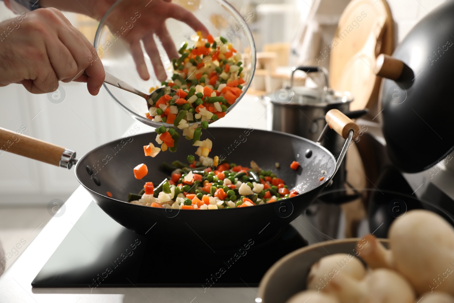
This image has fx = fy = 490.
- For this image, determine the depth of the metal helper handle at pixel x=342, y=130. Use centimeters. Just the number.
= 55.2
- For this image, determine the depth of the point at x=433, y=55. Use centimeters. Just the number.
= 59.2
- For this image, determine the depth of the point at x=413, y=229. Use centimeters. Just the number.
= 30.5
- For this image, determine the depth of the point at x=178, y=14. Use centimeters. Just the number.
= 67.0
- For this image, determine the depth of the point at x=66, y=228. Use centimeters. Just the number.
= 56.9
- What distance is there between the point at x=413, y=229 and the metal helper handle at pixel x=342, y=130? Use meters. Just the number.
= 0.257
